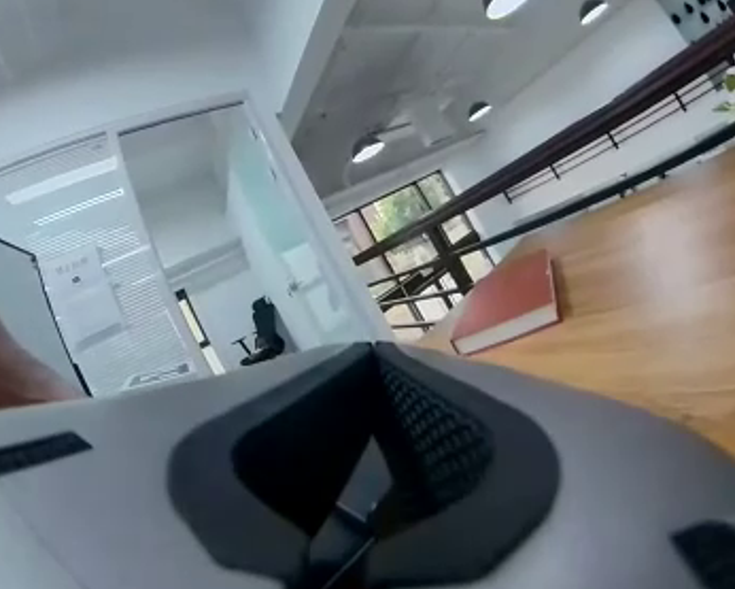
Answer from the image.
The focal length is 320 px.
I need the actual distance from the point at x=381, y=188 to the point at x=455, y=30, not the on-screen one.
316 cm
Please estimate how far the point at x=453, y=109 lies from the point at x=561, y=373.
655 cm
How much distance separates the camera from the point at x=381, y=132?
447 cm
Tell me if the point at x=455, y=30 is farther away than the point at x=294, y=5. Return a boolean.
true
